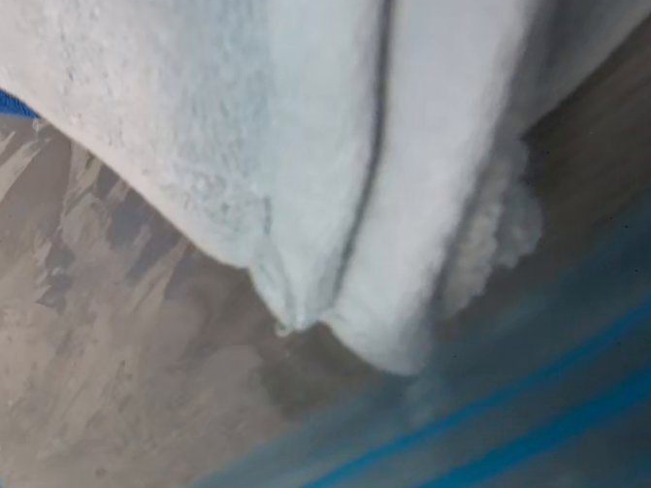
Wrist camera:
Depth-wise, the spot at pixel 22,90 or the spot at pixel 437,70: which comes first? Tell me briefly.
The spot at pixel 437,70 is nearer the lens.
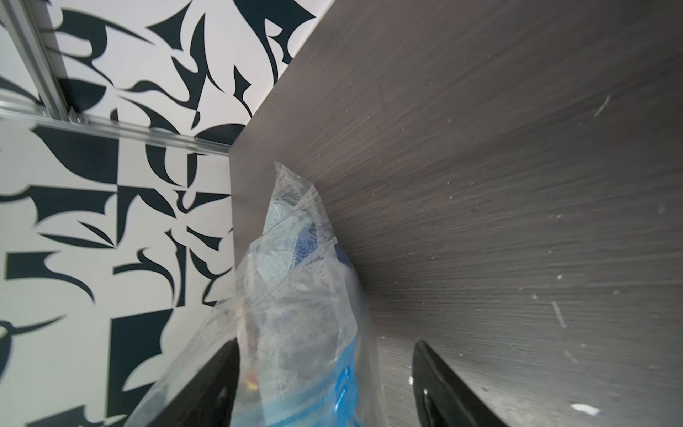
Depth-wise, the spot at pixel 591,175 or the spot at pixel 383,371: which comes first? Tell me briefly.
The spot at pixel 591,175 is nearer the lens.
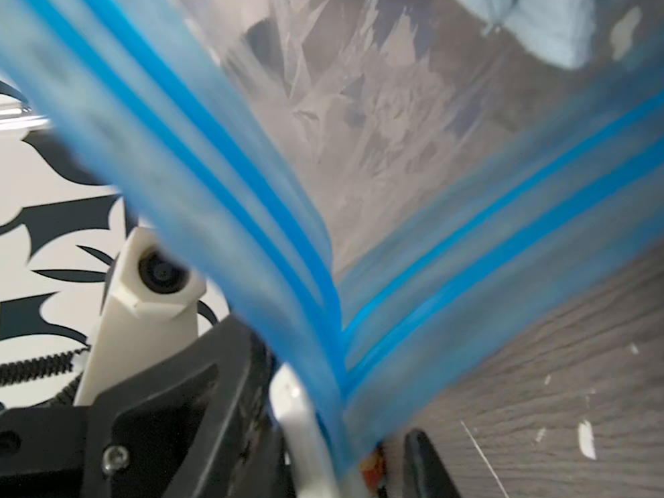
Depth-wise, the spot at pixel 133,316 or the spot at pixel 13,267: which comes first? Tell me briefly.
The spot at pixel 133,316 is nearer the lens.
